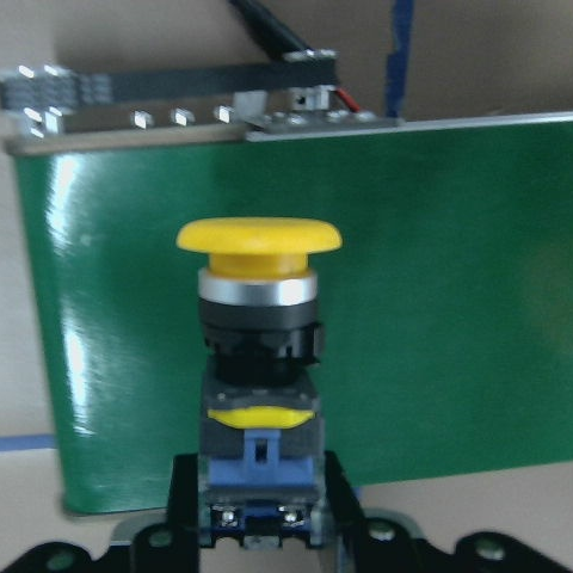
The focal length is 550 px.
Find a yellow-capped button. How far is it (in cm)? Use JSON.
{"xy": [247, 247], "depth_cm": 12.5}
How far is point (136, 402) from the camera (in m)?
0.213
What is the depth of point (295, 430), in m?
0.131
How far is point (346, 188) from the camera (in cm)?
19.3
